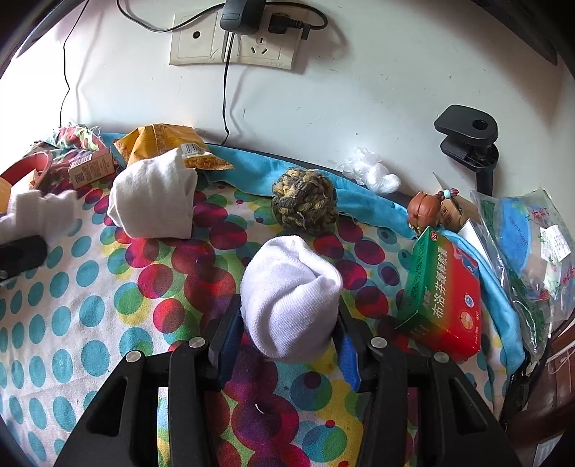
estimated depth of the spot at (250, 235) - 6.9 inches
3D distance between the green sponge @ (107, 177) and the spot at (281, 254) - not in view
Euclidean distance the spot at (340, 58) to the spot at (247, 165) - 6.8 inches
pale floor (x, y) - not in the image
